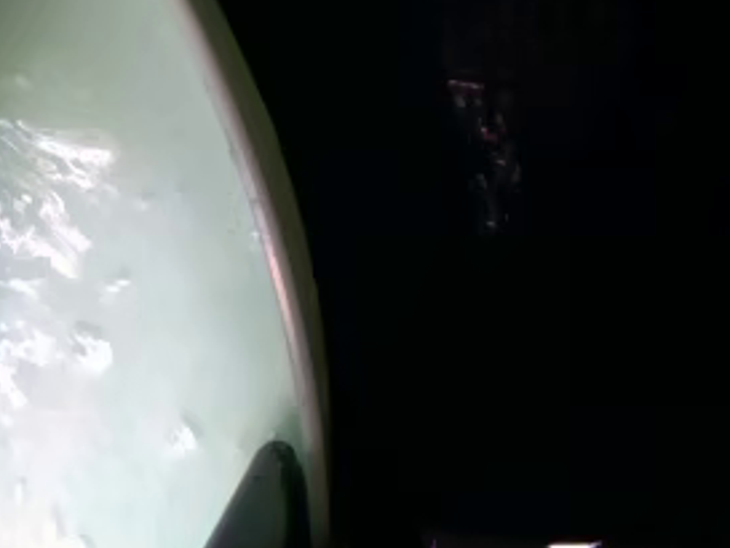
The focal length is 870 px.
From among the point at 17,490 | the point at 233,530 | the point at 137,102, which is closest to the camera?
the point at 233,530

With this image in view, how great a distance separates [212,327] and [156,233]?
1.3cm

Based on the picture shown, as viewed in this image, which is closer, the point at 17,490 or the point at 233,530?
the point at 233,530

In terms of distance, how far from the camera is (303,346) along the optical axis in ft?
0.312

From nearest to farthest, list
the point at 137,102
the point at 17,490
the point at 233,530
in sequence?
the point at 233,530, the point at 137,102, the point at 17,490

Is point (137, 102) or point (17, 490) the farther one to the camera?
point (17, 490)

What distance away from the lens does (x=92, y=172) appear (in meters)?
0.104

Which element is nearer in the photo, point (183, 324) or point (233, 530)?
point (233, 530)

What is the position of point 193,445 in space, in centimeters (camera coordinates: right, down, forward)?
(-2.2, 2.1, 10.9)

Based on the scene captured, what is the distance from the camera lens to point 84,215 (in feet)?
0.350

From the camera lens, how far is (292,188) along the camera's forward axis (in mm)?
94

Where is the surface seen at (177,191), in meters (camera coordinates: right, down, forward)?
(-0.022, -0.010, 0.100)

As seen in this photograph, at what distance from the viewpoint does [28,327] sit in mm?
115

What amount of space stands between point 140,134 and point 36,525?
2.36 inches

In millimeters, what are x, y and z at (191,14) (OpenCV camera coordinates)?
(-19, -28, 92)

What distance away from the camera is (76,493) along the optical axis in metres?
0.119

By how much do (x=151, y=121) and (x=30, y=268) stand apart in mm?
29

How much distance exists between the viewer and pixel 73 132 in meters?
0.103

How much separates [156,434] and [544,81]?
6.5cm

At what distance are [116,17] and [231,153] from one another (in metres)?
0.021

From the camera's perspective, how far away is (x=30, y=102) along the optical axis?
104 mm

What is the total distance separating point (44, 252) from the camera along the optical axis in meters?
0.111
